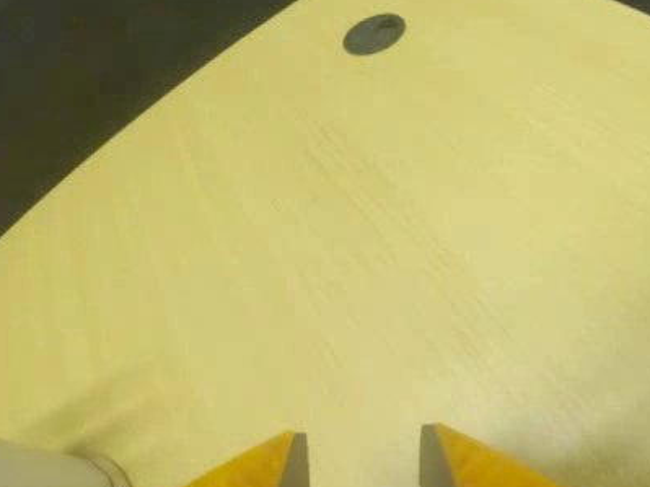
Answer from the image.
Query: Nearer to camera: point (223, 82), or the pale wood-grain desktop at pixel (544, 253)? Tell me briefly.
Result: The pale wood-grain desktop at pixel (544, 253) is closer.
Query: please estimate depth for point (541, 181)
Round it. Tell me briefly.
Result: Around 27 centimetres.
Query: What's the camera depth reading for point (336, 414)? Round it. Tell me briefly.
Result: Roughly 26 centimetres.
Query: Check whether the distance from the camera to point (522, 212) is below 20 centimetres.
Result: Nope.
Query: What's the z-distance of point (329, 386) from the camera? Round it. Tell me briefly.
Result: Approximately 27 centimetres.
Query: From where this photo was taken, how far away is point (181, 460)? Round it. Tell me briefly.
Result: Its depth is about 28 centimetres.
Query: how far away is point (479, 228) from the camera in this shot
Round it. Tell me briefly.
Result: Depth: 28 centimetres.
